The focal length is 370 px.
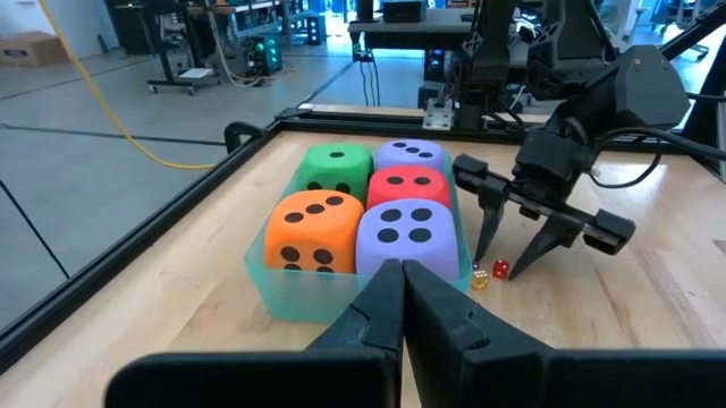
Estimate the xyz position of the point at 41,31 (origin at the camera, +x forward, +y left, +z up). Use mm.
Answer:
(5135, 4571, 2494)

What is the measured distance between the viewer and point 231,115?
3474mm

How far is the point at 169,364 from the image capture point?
0.04 m

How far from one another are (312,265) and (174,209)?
10.33 inches

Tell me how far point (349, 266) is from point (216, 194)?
0.30 meters

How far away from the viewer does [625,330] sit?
0.31m

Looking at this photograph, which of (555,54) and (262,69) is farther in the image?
(262,69)

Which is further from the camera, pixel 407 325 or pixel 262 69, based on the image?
pixel 262 69

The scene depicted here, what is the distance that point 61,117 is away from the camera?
140.10 inches

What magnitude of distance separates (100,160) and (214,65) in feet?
7.83

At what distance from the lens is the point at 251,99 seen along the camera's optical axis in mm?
3882

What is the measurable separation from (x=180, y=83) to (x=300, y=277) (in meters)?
4.68

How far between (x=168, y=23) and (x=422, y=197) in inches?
211.09

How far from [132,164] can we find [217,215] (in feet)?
8.71

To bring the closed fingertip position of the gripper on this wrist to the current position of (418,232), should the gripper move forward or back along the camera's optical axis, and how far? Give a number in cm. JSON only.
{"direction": "forward", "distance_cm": 17.9}

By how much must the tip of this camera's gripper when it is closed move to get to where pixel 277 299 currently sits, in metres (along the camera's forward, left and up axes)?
(0.206, 0.086, -0.060)

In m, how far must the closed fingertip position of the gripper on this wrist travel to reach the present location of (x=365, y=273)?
0.18

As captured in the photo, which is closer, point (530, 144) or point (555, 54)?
point (530, 144)

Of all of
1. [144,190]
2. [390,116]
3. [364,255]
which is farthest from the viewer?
[144,190]

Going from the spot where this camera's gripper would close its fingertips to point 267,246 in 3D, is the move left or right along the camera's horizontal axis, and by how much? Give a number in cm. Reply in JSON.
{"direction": "left", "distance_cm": 9.5}

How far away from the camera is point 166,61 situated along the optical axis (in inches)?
164.51

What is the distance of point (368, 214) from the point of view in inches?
12.41

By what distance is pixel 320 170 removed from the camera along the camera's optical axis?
0.41m

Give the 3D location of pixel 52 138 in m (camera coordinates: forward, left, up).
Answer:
(3.105, 2.675, 0.592)

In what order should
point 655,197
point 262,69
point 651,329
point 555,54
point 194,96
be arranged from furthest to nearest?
point 262,69
point 194,96
point 655,197
point 555,54
point 651,329

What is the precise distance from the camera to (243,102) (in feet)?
12.49

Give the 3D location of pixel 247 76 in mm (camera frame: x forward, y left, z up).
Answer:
(4619, 1490, 1661)
